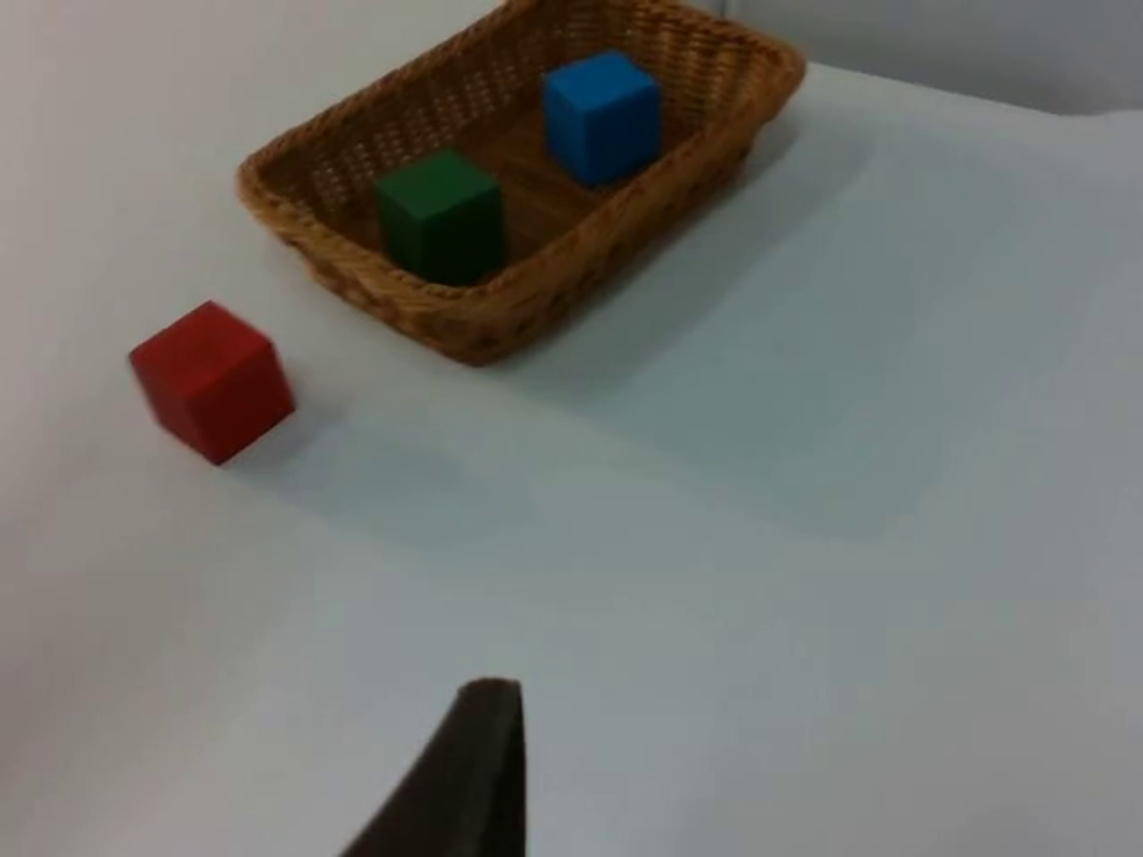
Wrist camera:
- If a vertical line is drawn on the image halfway between the red cube at (211, 379) and the green cube at (442, 215), is the red cube at (211, 379) to its right or left?
a: right
b: left
- b
- From the camera's perspective, is 'to the right of the green cube at (442, 215)' a wrong description of where the red cube at (211, 379) is?
a: yes
b: no
- a
